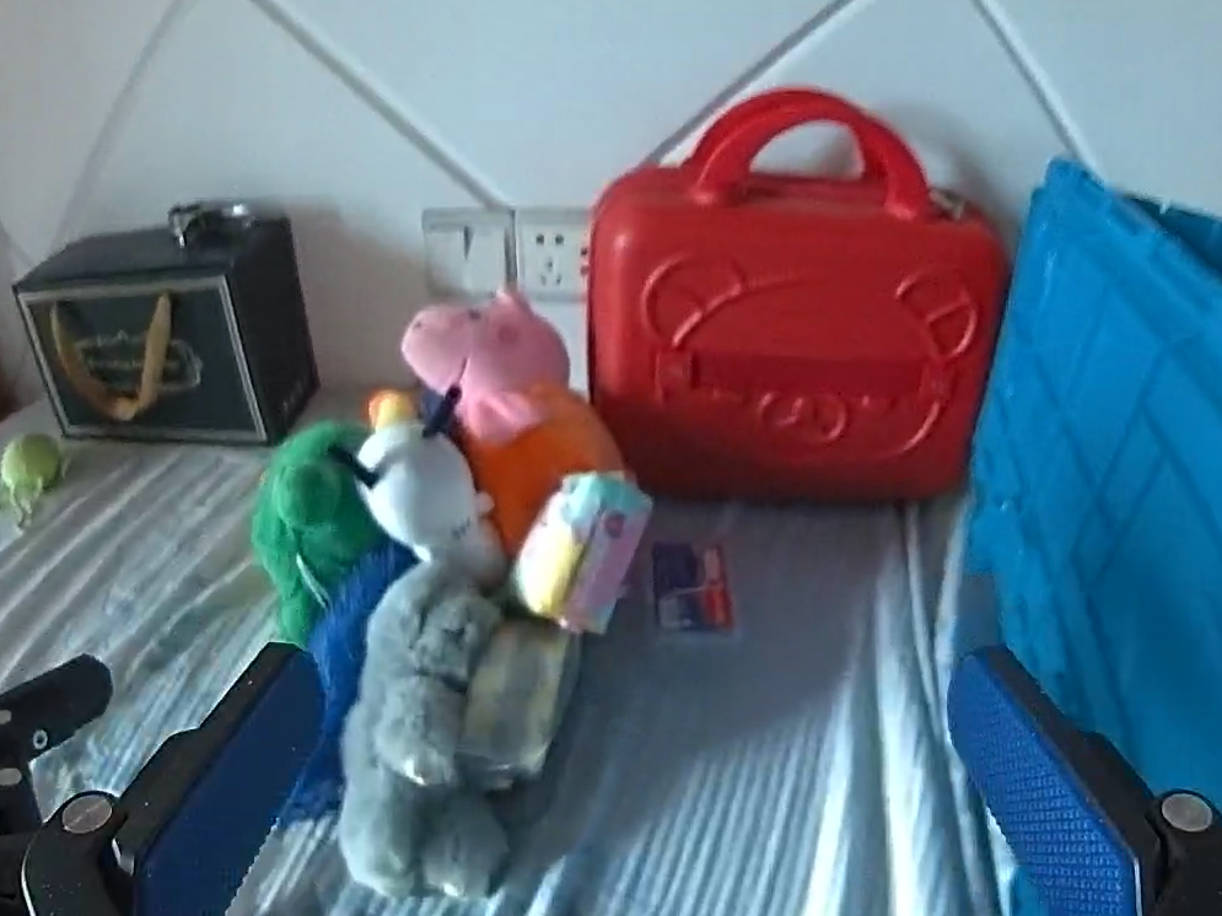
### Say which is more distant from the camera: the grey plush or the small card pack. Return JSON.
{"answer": "small card pack"}

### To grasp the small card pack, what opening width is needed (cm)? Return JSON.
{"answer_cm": 5.2}

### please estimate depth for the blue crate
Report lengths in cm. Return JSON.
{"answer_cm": 17.8}

